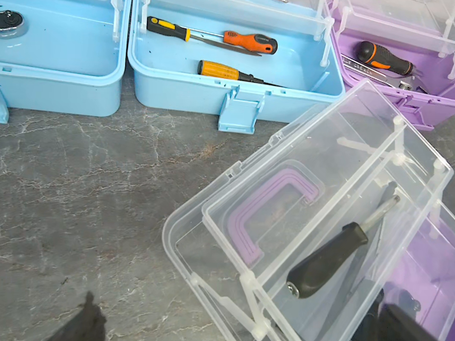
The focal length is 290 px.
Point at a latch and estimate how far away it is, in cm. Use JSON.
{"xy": [243, 104], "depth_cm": 34.0}
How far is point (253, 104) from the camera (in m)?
0.341
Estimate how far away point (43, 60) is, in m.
0.336
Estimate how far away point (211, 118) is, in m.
0.384
